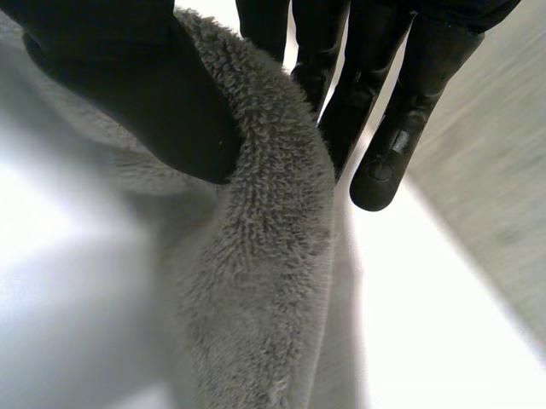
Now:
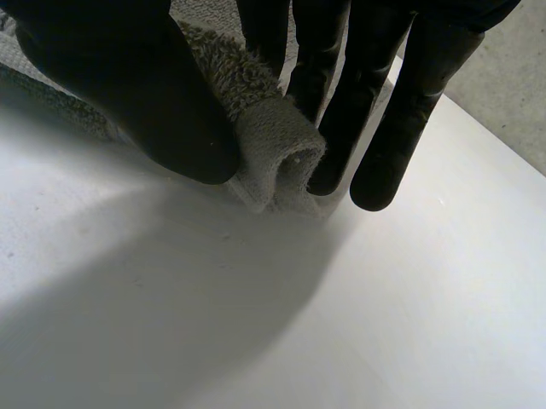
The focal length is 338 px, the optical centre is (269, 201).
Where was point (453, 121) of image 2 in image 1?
[520, 342]
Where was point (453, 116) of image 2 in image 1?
[520, 334]
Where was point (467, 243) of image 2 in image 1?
out of view
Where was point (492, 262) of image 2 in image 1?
out of view
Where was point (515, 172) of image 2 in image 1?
out of view
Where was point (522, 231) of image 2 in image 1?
out of view
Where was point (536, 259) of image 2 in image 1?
out of view
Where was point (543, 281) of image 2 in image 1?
out of view
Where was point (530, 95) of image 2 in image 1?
out of view
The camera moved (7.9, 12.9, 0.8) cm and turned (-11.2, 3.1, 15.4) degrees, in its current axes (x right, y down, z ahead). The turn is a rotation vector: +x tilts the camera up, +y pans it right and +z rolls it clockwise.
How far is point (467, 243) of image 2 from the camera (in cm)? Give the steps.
Same point in image 1: out of view, so can't triangulate
Depth: about 34.2 cm
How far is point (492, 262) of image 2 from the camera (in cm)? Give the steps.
Same point in image 1: out of view, so can't triangulate
Depth: about 34.1 cm
